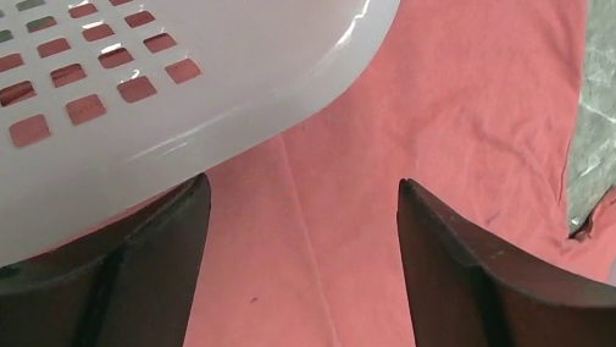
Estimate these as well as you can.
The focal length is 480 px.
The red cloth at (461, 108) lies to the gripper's right.
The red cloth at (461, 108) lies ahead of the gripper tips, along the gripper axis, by 12.6 cm.
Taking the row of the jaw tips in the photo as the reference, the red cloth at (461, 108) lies above it.
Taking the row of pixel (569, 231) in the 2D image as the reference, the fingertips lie above it.
